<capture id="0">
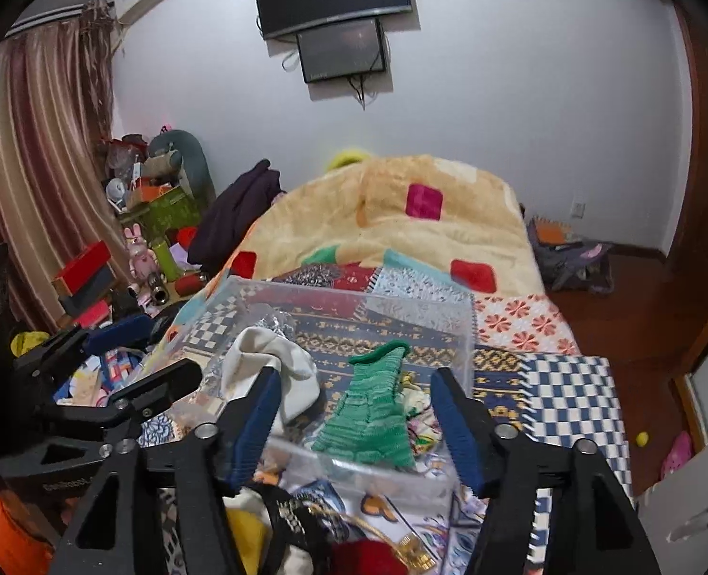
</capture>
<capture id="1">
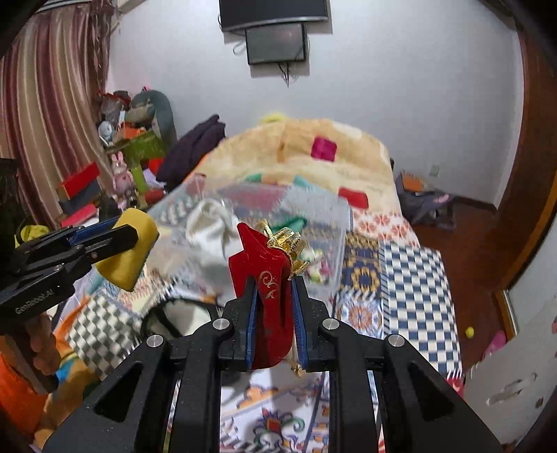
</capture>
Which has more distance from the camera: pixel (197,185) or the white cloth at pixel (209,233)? Pixel (197,185)
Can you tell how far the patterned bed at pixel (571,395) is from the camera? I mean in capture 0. 225 mm
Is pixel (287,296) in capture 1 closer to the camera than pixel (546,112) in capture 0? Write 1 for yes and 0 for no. 1
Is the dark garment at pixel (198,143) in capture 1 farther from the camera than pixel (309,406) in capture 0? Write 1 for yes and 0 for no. 1
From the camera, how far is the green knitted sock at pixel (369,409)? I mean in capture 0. 208 mm
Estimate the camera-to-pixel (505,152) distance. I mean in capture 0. 1215 mm
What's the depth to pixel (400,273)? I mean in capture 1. 273 mm
